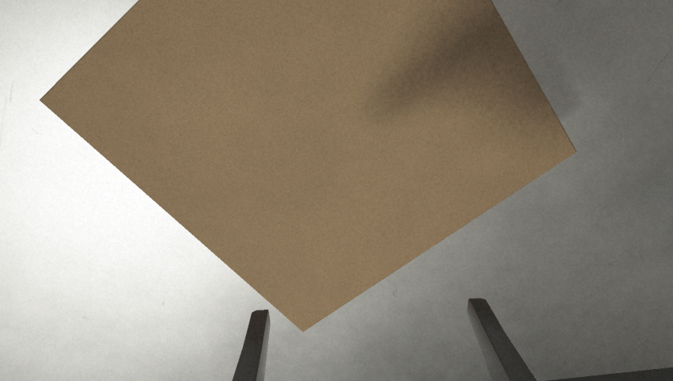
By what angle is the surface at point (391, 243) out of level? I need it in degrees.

Roughly 0 degrees.

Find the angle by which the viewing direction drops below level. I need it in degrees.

Roughly 64 degrees.

